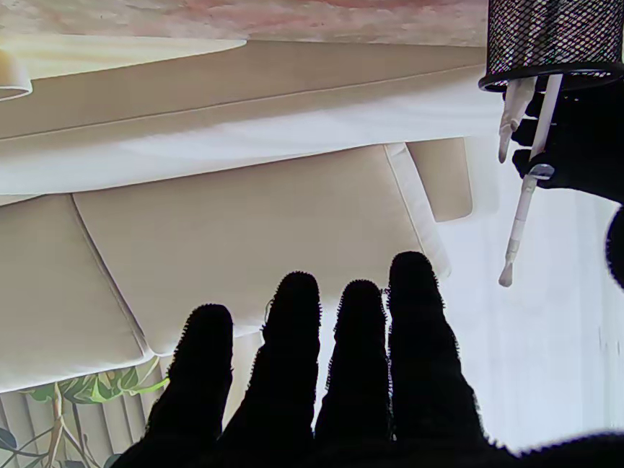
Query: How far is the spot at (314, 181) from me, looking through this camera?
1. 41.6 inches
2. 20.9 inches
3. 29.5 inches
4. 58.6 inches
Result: 2
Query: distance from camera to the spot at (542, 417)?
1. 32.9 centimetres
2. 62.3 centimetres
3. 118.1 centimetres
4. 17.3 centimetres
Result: 2
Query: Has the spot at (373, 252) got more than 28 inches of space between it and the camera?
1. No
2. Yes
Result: 1
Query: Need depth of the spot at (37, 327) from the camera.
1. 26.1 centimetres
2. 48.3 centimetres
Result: 2
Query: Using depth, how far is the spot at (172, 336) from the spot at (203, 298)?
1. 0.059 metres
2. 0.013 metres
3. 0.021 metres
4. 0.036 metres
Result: 1
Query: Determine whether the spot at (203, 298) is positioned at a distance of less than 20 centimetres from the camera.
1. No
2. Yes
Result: 1
